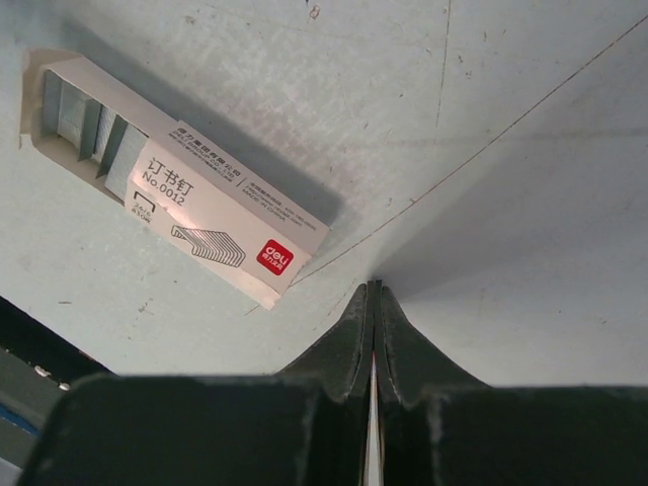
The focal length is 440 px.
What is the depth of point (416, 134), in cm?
11.8
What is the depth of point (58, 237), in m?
0.17
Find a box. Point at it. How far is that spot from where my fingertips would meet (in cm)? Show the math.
Where the fingertips would meet: pixel (373, 292), depth ~ 14.9 cm
Box: pixel (187, 189), depth ~ 11.8 cm
Forward = object depth - fingertip depth = 11.8 - 14.9 = -3.1 cm
Right of the fingertips ~ -5.0 cm
Down from the fingertips ~ -3.1 cm
Total distance = sqrt(forward**2 + right**2 + down**2) = sqrt((-3.1)**2 + (-5.0)**2 + (-3.1)**2) = 6.6 cm
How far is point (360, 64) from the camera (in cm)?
11.1
